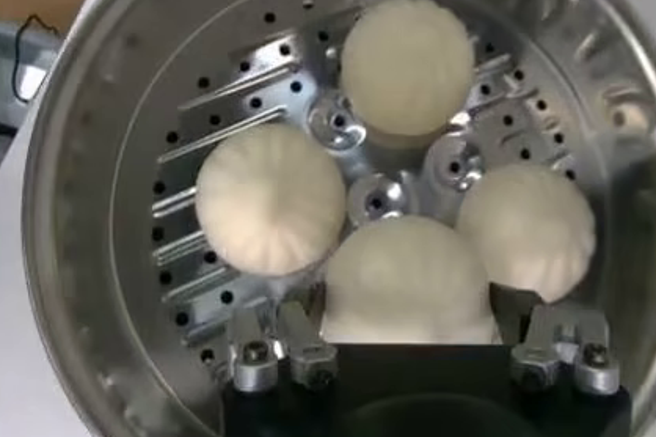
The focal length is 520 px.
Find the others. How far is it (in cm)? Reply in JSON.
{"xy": [270, 198], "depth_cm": 24.1}
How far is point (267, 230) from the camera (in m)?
0.244
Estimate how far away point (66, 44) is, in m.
0.223
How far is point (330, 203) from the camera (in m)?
0.258
